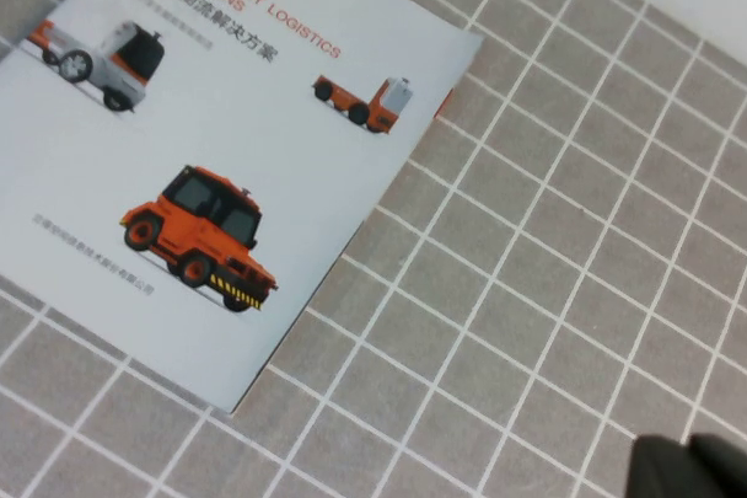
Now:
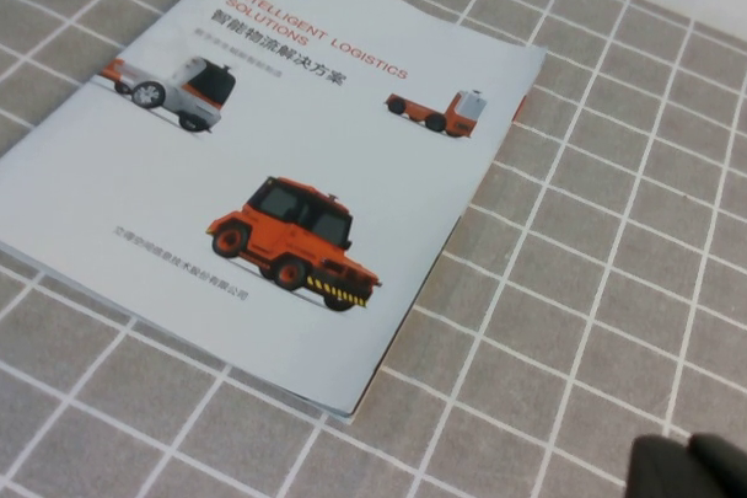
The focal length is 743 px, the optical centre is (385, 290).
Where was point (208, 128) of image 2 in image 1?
[131, 107]
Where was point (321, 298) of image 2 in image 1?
[221, 297]
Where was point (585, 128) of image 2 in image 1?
[505, 128]
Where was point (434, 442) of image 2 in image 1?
[302, 437]
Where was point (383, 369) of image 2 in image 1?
[269, 367]
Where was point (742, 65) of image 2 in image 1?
[681, 63]
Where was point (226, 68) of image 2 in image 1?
[156, 36]
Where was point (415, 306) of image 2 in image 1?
[308, 308]
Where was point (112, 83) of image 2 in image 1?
[40, 50]
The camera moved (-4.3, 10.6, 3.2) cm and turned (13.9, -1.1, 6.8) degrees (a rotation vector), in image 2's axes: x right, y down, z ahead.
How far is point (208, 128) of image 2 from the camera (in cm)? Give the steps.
Match in image 1: (131, 107)
Lens distortion: small
Without the rotation = (131, 107) rotated by (-13.9, 1.1, -6.8) degrees = (144, 320)
Disparity in y = 320 - 128 = 192 px
Pixels from centre = 320 - 290 = 30 px
Depth = (focal length * move down - pixels from centre * move ahead) / disparity = (743 * 10.6 - 30 * 3.2) / 192 = (7875.8 - 96) / 192 = 7779.8 / 192 = 40.5 cm
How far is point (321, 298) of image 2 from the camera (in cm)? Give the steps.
Match in image 1: (221, 297)
Lens distortion: small
Without the rotation = (221, 297) rotated by (-13.9, 1.1, -6.8) degrees = (243, 500)
Disparity in y = 500 - 298 = 202 px
Pixels from centre = 500 - 290 = 210 px
Depth = (focal length * move down - pixels from centre * move ahead) / disparity = (743 * 10.6 - 210 * 3.2) / 202 = (7875.8 - 672) / 202 = 7203.8 / 202 = 35.7 cm
